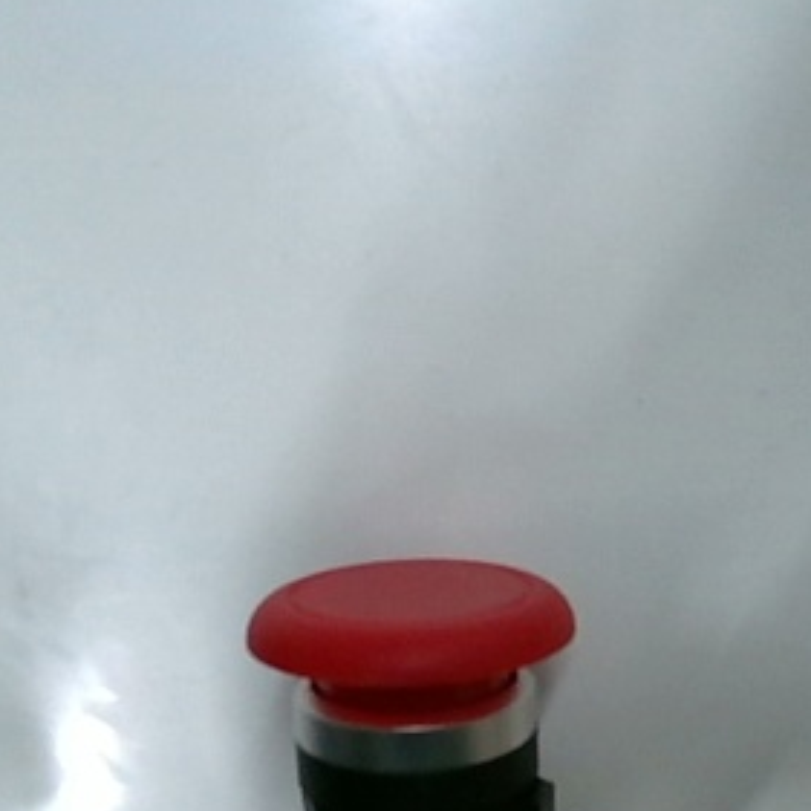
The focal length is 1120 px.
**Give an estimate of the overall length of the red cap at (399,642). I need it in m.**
0.04m, roughly.

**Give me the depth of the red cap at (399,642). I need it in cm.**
The depth is 13cm.

